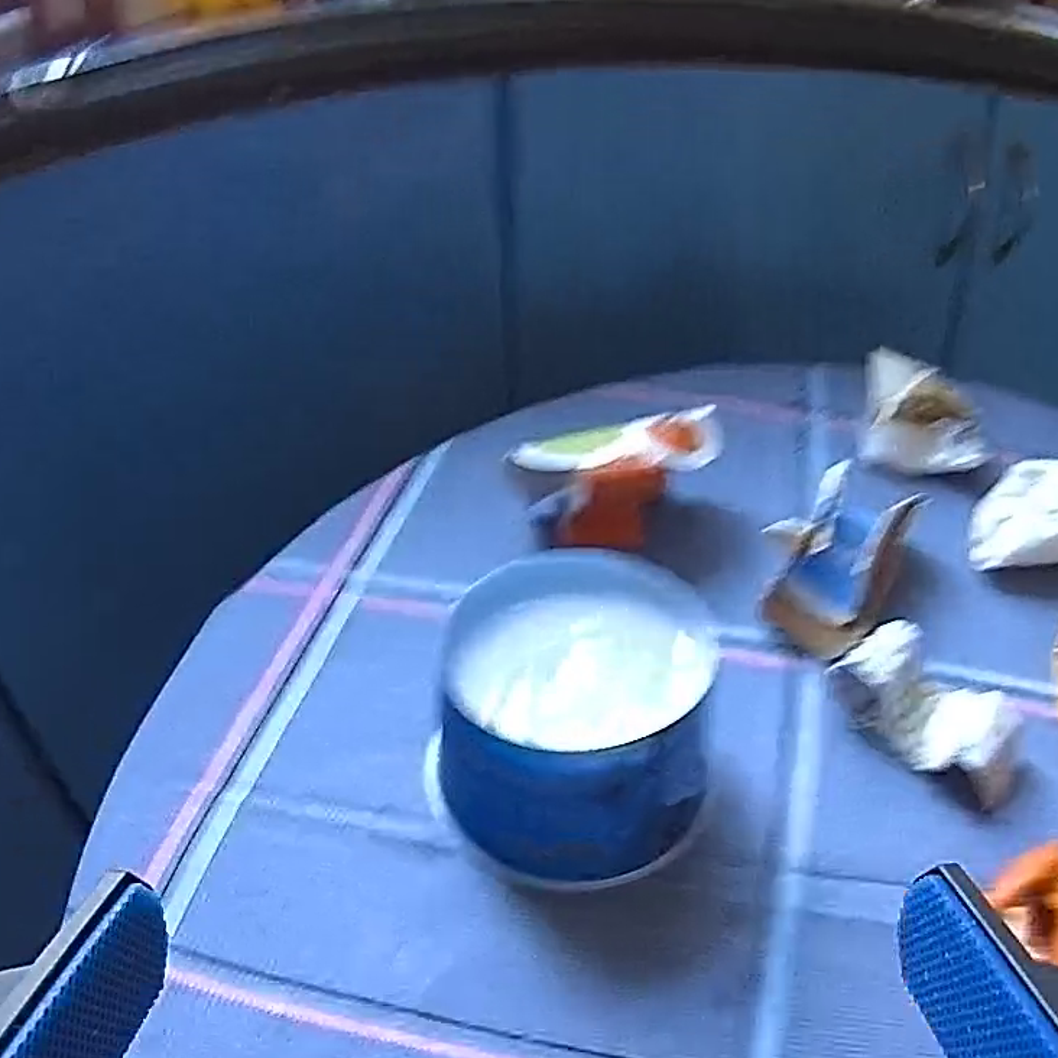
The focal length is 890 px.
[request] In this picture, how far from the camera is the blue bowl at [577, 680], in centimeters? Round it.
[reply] Around 22 centimeters
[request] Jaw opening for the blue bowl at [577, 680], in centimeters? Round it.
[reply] Around 7 centimeters
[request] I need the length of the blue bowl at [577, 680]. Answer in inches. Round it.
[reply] Around 4 inches
